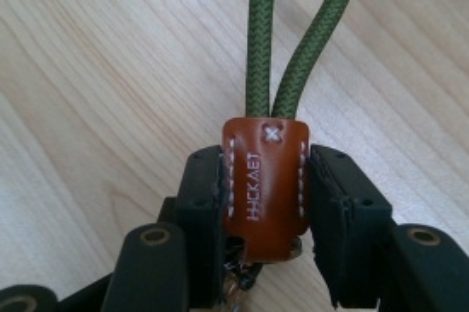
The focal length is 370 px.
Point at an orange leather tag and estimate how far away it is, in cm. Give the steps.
Location: (263, 142)
Endpoints: (265, 118), (265, 261)
Apparent size = 261 - 118 = 143 px
True size ~ 3.7 cm
Depth = focal length * true size / apparent size = 370 * 3.7 / 143 = 9.6 cm
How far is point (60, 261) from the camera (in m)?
0.136
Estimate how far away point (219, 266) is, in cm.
7.9
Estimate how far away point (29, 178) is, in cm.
14.1
